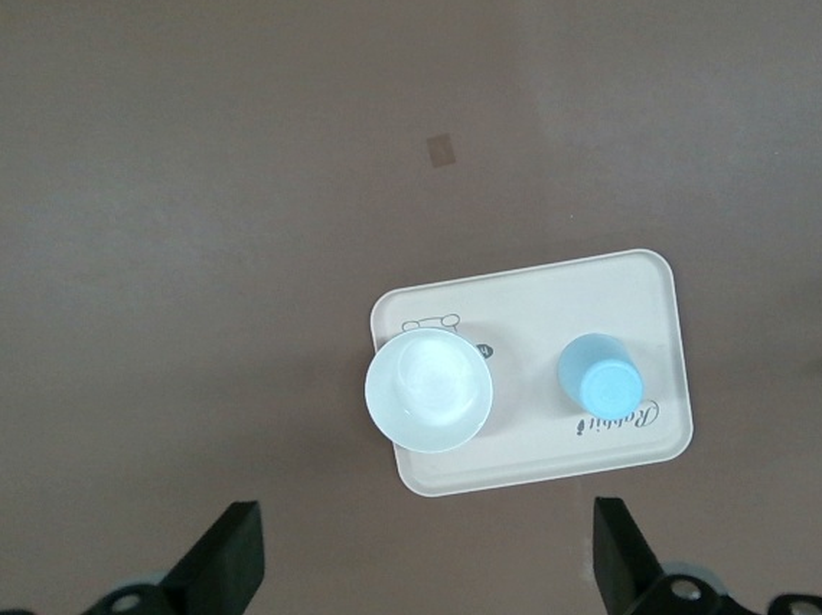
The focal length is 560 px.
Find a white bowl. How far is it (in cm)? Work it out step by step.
Location: (427, 379)
Edge pixels: (365, 391), (492, 391)
Span in pixels = 492 − 365 = 127 px
True span ≈ 12.1 cm
Distance from the camera = focal length × true span / span in pixels = 560 × 12.1 / 127 = 53.4 cm
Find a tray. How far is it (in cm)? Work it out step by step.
Location: (521, 314)
Edge pixels: (516, 269), (551, 477)
Span in pixels = √((551 − 516)² + (477 − 269)²) = 211 px
True span ≈ 22.1 cm
Distance from the camera = focal length × true span / span in pixels = 560 × 22.1 / 211 = 58.7 cm
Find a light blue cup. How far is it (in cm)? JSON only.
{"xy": [597, 372], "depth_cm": 48.4}
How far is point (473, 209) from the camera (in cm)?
56.4
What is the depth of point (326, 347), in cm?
58.3
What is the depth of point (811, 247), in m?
0.556
